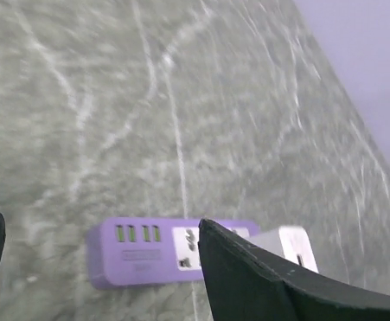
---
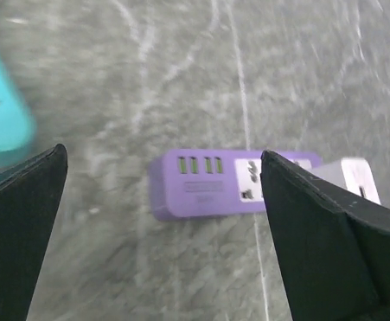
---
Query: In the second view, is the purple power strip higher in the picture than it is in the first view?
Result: yes
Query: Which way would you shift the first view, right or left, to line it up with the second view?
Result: right
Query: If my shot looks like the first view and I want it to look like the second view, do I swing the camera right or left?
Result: left
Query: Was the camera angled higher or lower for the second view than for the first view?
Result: lower
